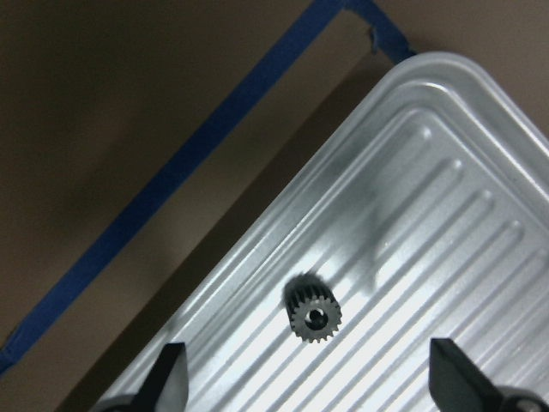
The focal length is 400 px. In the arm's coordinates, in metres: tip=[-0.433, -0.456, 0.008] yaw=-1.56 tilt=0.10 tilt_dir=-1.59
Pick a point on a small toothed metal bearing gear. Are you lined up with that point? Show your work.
Small toothed metal bearing gear: at (313, 308)
Where the gripper would land: (300, 336)
Error right in the picture ≈ 0.003 m
Error up in the picture ≈ 0.017 m
Picture right, in the arm's axes = (cos(yaw), sin(yaw)) = (cos(-1.56), sin(-1.56)) = (0.011, -1.000)
Picture up, in the arm's axes = (-sin(yaw), cos(yaw)) = (1.000, 0.011)
Move = error right × picture right + error up × picture up = 0.003 × (0.011, -1.000) + 0.017 × (1.000, 0.011) = (0.017, -0.003) m
Target = tip + move = (-0.433, -0.456) + (0.017, -0.003) = (-0.416, -0.459) m
Distance to move = √(0.017² + (-0.003)²) = 0.017 m
Lined up (within 0.02 m)? 0.017 < 0.02, so yes
